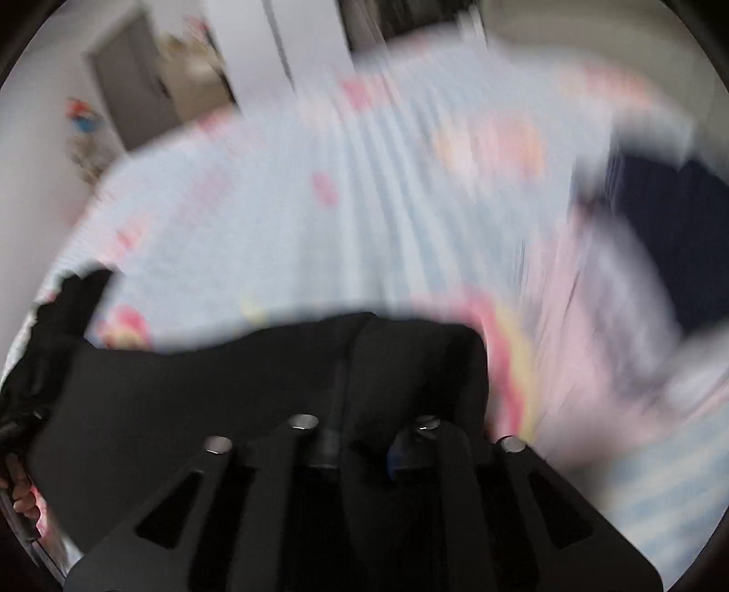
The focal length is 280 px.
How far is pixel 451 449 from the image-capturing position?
7.0cm

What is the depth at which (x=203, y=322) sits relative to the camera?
25.1 centimetres

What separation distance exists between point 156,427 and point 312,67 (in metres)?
1.846

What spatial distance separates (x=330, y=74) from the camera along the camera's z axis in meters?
1.269

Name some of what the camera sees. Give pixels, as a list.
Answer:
- black garment (206, 387)
- bedsheet (319, 182)

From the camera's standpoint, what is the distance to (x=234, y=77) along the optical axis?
3.982 feet

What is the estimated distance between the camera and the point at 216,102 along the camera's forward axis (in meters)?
1.368

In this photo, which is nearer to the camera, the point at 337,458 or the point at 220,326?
the point at 337,458

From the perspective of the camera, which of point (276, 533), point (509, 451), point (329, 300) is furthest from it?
point (329, 300)

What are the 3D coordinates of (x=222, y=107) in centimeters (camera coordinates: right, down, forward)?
(-97.0, -133.8, 140.4)

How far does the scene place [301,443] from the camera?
0.254ft

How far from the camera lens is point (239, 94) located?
1.310 m

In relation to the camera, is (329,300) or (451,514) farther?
(329,300)

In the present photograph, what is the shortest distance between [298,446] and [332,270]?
19.5 cm

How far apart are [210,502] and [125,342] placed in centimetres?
34.1

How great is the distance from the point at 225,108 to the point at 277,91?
420 mm

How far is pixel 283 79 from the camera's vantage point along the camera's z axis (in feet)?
4.173

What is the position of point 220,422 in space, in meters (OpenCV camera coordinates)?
(-0.103, 0.087, 0.171)
